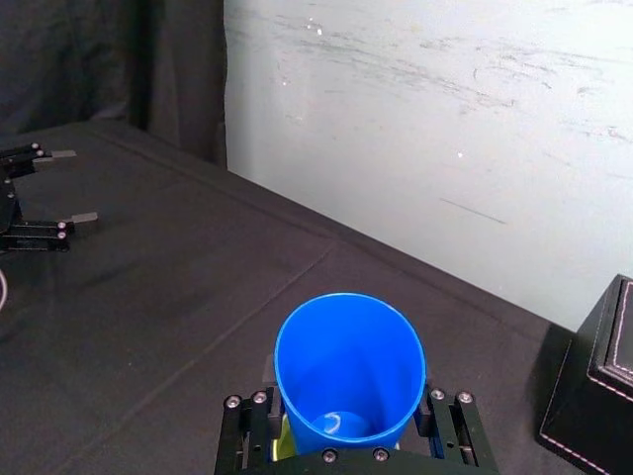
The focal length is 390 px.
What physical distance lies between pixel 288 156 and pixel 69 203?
481 millimetres

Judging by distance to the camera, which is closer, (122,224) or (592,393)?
(592,393)

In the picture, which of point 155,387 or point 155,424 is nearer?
point 155,424

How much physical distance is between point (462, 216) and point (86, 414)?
609 mm

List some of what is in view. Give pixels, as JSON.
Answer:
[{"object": "blue cup", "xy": [348, 357]}]

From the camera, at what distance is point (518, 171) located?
23.52 inches

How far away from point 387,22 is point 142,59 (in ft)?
1.491

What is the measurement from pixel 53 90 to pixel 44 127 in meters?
0.070

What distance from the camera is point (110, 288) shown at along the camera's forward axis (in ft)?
1.299

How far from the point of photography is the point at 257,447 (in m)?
0.139

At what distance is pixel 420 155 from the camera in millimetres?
688

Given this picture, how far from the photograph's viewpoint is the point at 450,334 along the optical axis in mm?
383

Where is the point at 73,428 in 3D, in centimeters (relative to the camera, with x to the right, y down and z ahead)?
(-17.9, 13.5, 28.0)

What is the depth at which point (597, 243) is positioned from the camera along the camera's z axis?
57.0 cm

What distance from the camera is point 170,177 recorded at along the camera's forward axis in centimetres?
59.0

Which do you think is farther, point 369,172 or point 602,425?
point 369,172

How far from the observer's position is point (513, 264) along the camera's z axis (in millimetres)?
664

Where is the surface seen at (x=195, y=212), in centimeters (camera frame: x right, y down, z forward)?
(-16.7, -4.2, 52.1)
